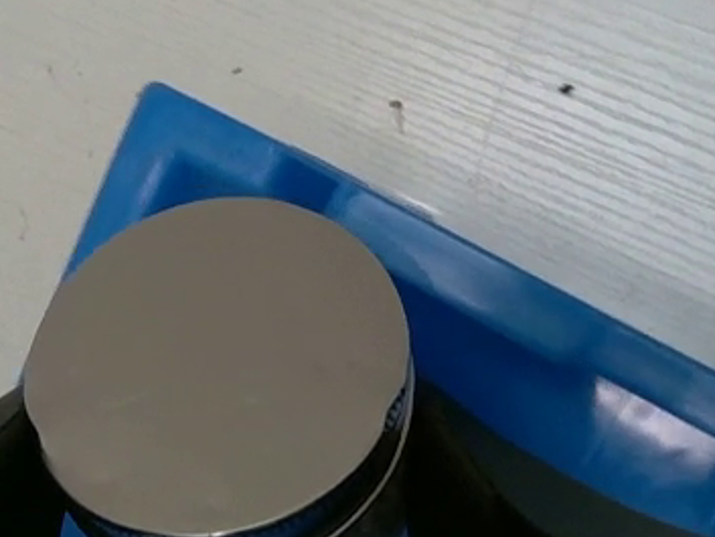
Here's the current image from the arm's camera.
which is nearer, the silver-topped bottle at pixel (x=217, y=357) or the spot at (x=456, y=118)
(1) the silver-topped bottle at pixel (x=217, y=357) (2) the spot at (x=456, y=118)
(1) the silver-topped bottle at pixel (x=217, y=357)
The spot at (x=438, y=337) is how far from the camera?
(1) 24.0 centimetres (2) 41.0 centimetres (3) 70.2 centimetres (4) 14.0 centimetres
(1) 24.0 centimetres
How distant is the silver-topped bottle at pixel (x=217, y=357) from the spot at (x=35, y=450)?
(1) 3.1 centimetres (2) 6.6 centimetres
(1) 3.1 centimetres
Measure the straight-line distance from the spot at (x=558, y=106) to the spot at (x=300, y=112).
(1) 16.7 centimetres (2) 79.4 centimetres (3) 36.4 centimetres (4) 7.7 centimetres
(4) 7.7 centimetres
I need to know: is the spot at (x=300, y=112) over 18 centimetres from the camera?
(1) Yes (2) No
(1) Yes
